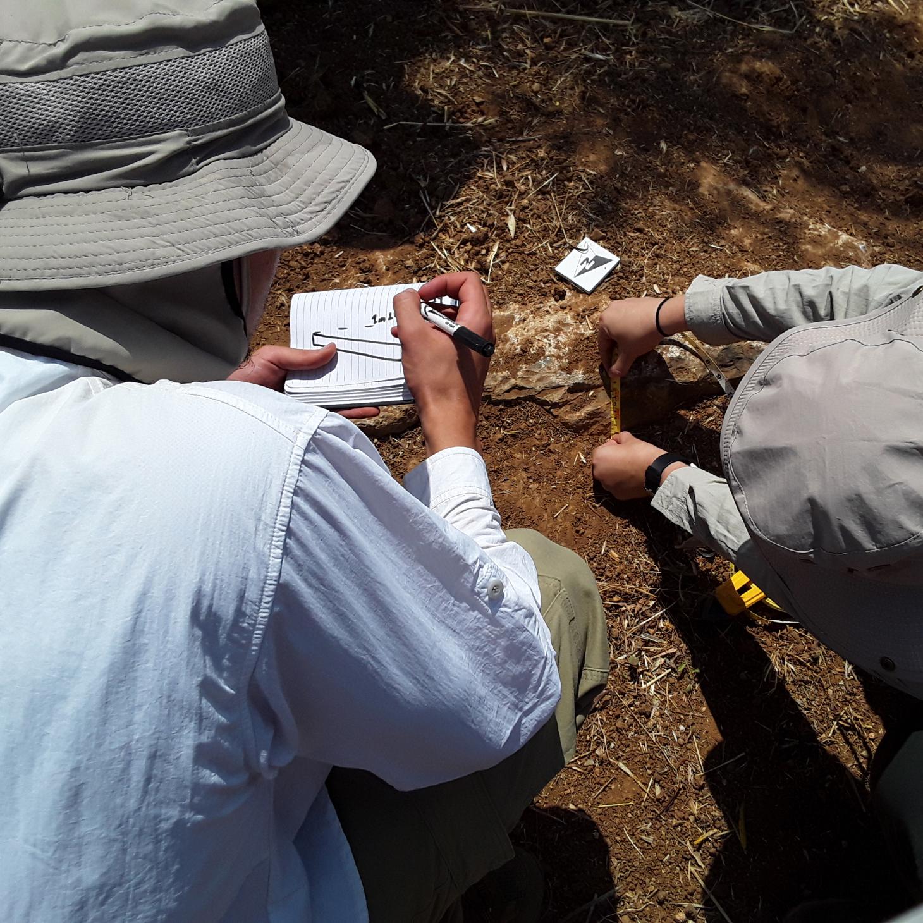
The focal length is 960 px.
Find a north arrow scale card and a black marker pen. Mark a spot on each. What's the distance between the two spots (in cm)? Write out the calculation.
North arrow scale card: at (587, 265), depth ≈ 127.0 cm
Black marker pen: at (456, 329), depth ≈ 96.3 cm
Gap in the image plane ≈ 21.4 cm
Depth gap = 127.0 - 96.3 = 30.7 cm
Distance = √(gap in the image plane² + depth gap²) = √(21.4² + 30.7²) = 37.4 cm
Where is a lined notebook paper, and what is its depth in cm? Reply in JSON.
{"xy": [353, 343], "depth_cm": 108.0}
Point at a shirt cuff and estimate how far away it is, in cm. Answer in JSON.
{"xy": [449, 478], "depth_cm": 84.7}
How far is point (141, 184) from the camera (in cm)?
64.4
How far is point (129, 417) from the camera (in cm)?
59.2
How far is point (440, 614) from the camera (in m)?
0.673
